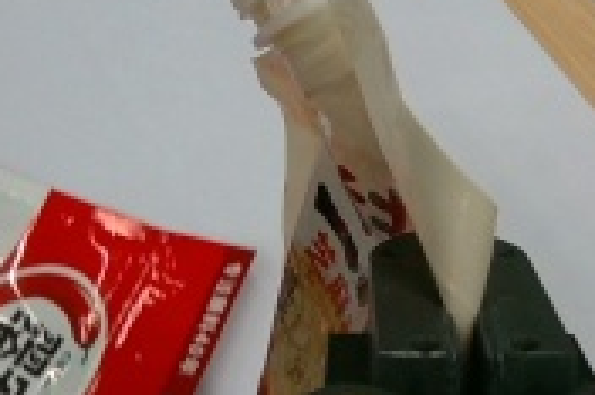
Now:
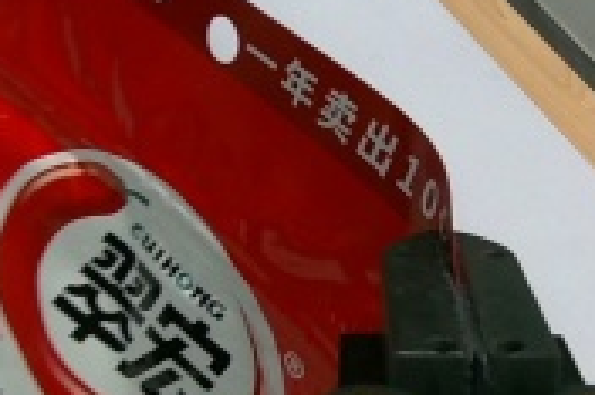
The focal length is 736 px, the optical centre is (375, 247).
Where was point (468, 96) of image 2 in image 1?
out of view
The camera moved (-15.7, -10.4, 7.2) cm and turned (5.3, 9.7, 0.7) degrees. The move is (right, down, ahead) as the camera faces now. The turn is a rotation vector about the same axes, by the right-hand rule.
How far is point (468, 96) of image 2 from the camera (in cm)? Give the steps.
Same point in image 1: out of view, so can't triangulate
Depth ≈ 42.4 cm
